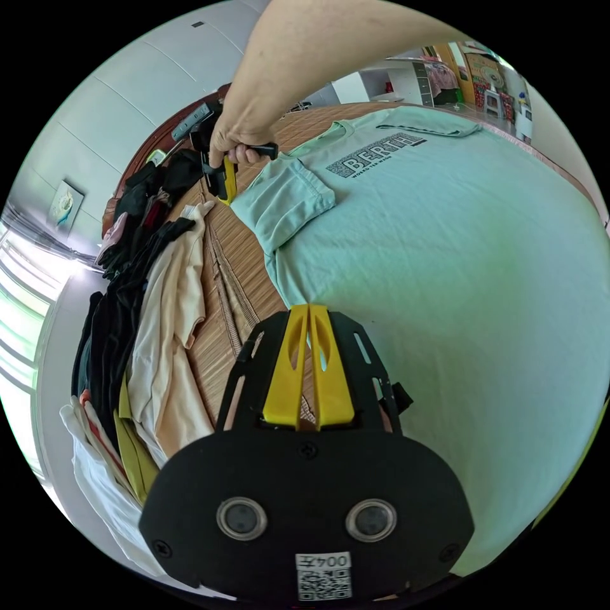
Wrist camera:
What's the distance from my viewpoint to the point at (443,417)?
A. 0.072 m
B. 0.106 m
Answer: B. 0.106 m
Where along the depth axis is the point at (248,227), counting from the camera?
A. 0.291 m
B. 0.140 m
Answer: A. 0.291 m
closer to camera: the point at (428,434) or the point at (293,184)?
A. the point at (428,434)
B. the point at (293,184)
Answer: A. the point at (428,434)
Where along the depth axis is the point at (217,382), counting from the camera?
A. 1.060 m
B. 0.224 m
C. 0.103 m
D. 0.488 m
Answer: B. 0.224 m
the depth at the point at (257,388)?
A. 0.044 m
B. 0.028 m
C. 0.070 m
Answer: C. 0.070 m
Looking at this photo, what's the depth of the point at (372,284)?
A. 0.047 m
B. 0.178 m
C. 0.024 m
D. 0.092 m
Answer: B. 0.178 m
